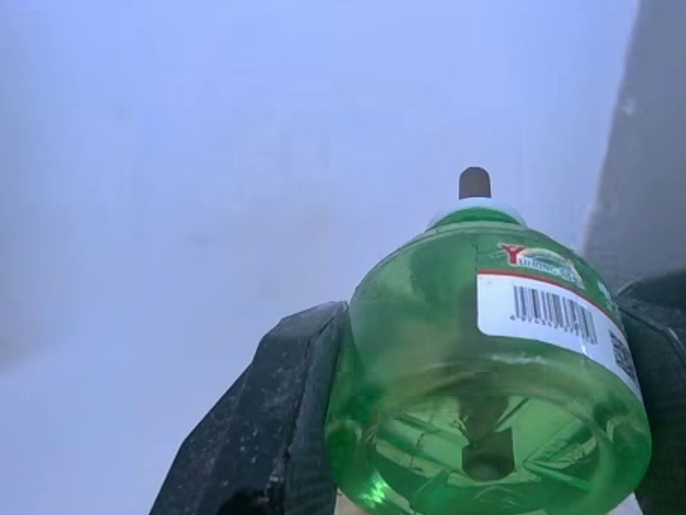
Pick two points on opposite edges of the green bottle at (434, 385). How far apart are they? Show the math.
Real size ≈ 4.0 cm
Endpoints: (326, 415), (624, 335)
Size in pixels = √((624 − 326)² + (415 − 335)²) = 309 px
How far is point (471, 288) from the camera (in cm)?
7.6
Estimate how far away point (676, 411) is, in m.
0.073
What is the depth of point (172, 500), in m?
0.060
